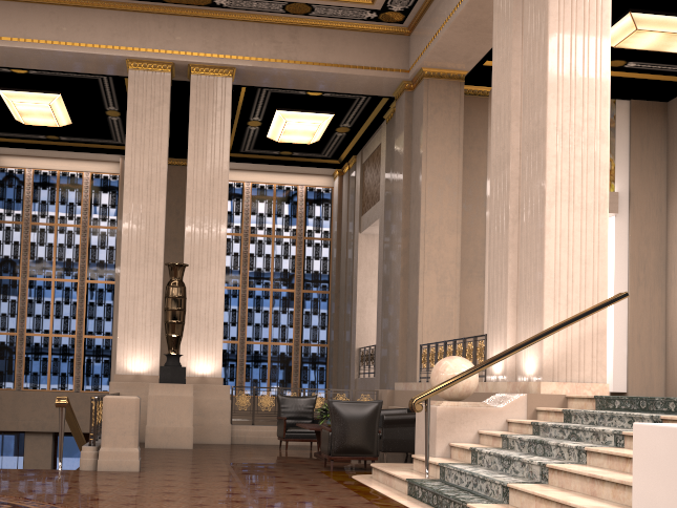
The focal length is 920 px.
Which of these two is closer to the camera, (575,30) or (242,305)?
(575,30)

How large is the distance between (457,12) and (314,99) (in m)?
4.95

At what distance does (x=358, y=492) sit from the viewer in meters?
8.42

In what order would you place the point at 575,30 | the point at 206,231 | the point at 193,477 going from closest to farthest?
the point at 193,477 < the point at 575,30 < the point at 206,231

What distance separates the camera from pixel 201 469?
1021 cm

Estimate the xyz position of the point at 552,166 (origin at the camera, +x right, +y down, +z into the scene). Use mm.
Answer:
(2220, -899, 9797)

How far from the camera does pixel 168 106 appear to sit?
15.7m

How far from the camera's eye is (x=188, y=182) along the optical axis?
15611 millimetres

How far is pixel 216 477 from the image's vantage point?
9.44 m

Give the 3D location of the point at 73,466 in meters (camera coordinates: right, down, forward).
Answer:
(-6.19, 4.96, 21.12)

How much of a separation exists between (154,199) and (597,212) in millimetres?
8093

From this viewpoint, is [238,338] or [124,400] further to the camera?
[238,338]

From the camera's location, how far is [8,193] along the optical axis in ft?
72.9

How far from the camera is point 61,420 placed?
970 cm

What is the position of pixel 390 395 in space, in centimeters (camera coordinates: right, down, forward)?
(88, 238, 1546)

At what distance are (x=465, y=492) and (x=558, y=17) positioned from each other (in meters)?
5.31

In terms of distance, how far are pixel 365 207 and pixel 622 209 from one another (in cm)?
581

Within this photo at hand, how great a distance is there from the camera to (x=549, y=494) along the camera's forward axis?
602 centimetres

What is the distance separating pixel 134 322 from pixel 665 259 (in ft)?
31.1

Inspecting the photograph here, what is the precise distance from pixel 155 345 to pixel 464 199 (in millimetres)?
5903

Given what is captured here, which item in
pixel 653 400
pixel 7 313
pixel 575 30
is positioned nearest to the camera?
pixel 653 400

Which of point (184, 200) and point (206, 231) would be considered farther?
point (184, 200)

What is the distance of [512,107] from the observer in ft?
35.9
